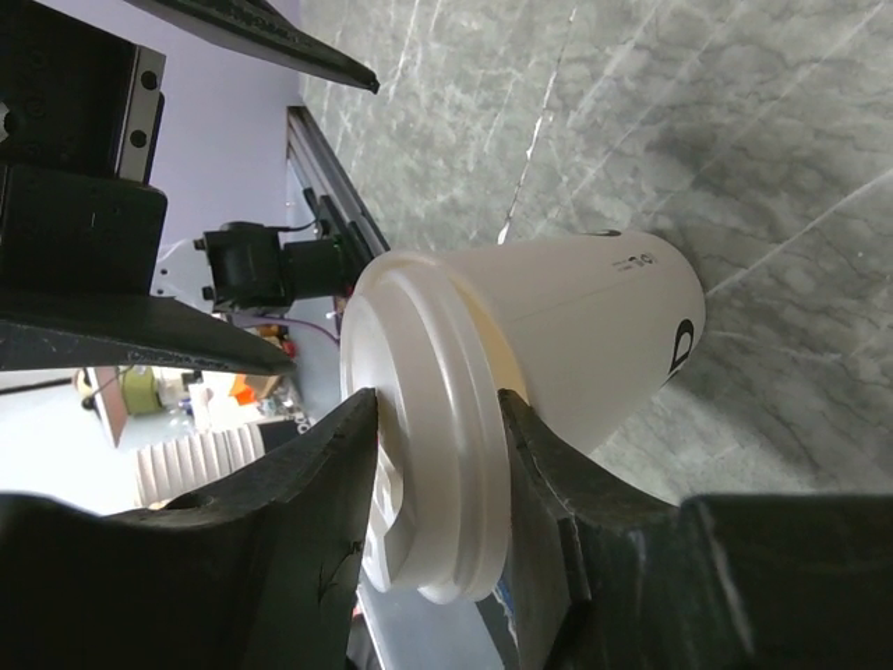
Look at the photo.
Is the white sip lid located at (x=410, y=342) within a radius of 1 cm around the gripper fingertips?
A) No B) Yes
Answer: A
